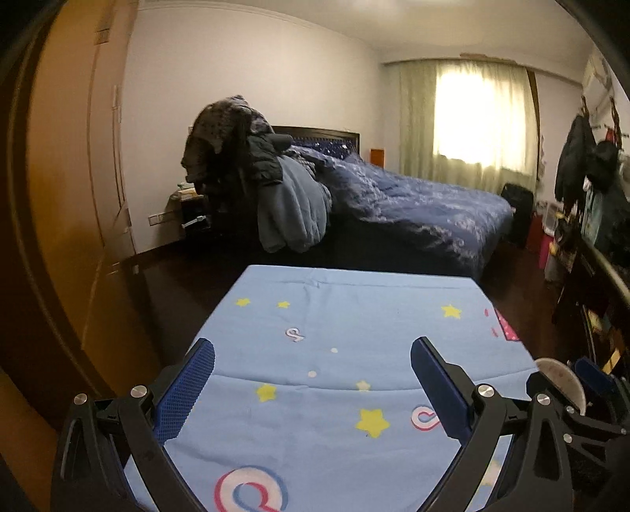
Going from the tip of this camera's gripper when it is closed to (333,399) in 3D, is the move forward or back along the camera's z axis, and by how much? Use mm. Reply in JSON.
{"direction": "forward", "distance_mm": 130}

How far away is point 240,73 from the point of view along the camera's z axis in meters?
1.723

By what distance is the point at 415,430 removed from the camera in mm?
212

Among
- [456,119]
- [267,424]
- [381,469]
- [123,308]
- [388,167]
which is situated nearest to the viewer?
[381,469]

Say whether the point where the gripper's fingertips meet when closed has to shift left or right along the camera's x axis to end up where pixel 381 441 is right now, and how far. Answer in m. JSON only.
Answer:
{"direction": "right", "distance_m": 0.076}

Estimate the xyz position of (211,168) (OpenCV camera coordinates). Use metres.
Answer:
(-0.423, -0.436, 0.901)

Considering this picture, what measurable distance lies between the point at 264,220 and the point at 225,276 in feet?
3.086

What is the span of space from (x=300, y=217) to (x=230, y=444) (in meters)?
0.715

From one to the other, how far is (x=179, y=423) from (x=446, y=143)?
3684mm

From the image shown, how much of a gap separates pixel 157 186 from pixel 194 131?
123.7 cm

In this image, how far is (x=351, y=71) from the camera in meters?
2.432

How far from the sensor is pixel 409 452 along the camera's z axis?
0.188 metres

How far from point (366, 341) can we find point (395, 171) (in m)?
3.660

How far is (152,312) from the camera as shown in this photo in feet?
4.037

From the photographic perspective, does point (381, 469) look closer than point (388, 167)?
Yes

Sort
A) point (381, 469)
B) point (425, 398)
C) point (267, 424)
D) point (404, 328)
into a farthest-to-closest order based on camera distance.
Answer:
point (404, 328)
point (425, 398)
point (267, 424)
point (381, 469)

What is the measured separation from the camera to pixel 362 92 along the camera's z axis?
2.691 metres

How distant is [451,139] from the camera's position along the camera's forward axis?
2.537 meters

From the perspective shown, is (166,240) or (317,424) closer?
(317,424)

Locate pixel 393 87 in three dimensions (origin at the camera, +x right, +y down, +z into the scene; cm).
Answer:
(129.4, -286.3, 279.5)

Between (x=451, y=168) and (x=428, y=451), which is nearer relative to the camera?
(x=428, y=451)

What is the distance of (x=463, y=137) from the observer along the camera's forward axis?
2.394 meters

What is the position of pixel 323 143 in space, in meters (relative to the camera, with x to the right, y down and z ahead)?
(0.127, -1.339, 2.283)

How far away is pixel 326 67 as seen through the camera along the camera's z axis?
2.221 metres

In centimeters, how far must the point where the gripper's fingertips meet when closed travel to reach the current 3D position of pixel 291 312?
29.1

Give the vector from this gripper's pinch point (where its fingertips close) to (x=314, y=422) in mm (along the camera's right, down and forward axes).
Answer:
(4, 134, 102)

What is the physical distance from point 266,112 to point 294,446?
263.6 centimetres
